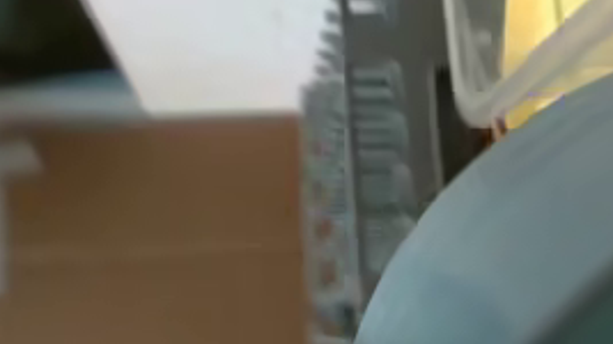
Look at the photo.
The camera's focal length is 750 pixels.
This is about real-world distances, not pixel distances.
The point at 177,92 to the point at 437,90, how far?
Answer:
approx. 2.1 ft
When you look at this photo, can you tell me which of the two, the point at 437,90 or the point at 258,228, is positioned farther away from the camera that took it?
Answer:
the point at 258,228
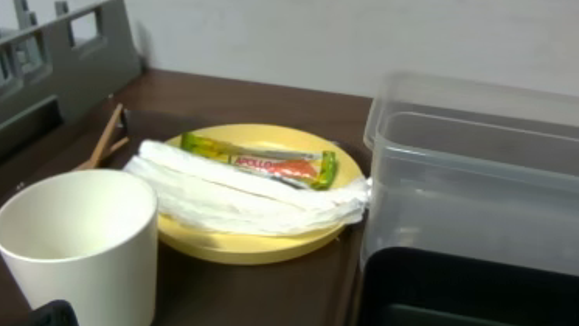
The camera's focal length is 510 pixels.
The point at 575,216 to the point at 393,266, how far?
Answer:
approx. 0.6 ft
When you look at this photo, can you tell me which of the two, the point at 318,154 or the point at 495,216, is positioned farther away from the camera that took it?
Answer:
the point at 318,154
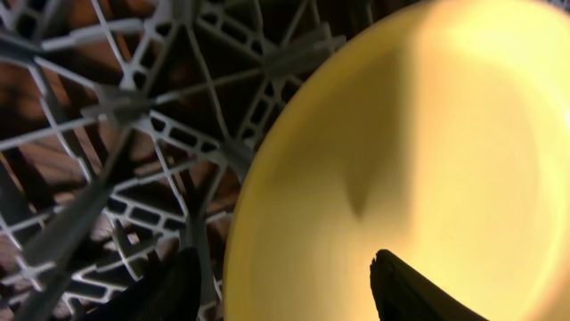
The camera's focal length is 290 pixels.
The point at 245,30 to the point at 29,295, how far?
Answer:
approx. 0.6 ft
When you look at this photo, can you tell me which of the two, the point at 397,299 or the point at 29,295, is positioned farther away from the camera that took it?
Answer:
the point at 29,295
